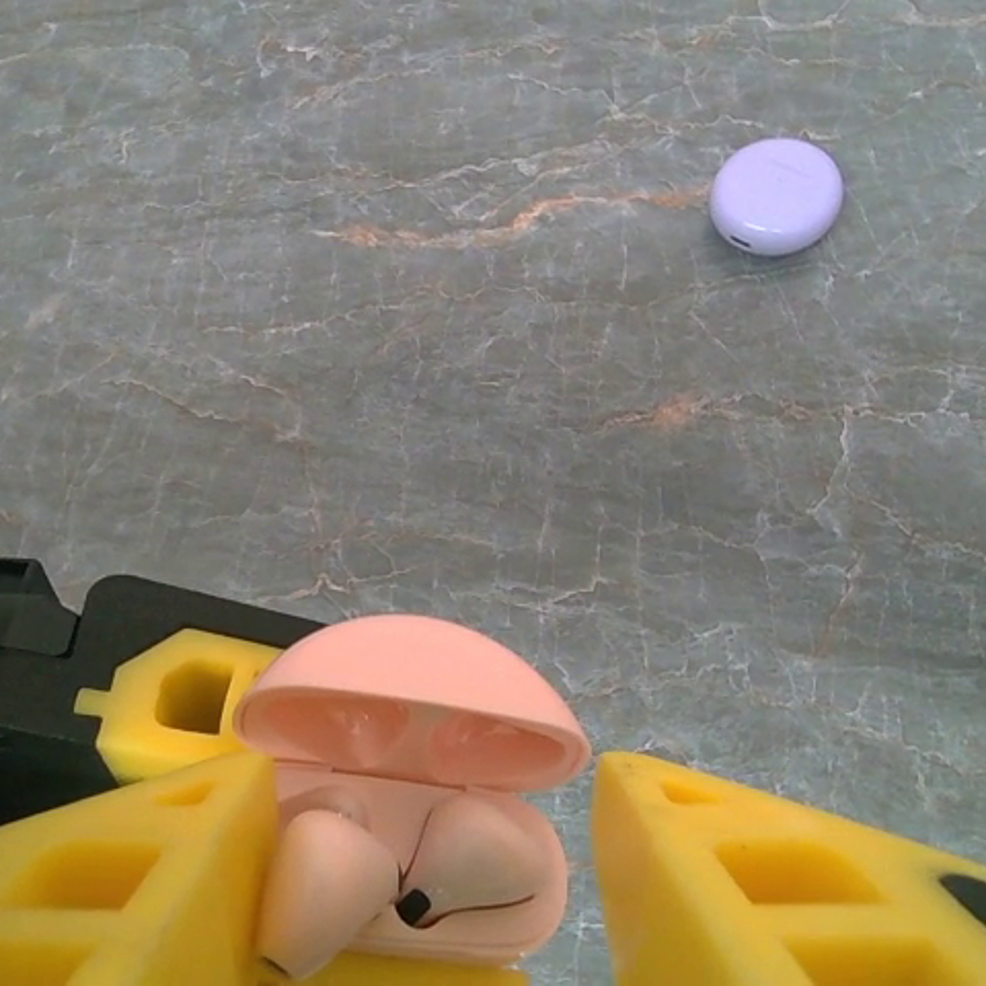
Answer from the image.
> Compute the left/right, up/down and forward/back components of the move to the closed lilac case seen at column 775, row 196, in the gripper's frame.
134mm right, 38mm up, 261mm forward
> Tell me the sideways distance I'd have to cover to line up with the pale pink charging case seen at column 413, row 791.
3mm left
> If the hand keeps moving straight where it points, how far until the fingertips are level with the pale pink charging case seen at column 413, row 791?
roughly 11mm
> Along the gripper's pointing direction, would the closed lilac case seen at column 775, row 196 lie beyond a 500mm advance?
nope
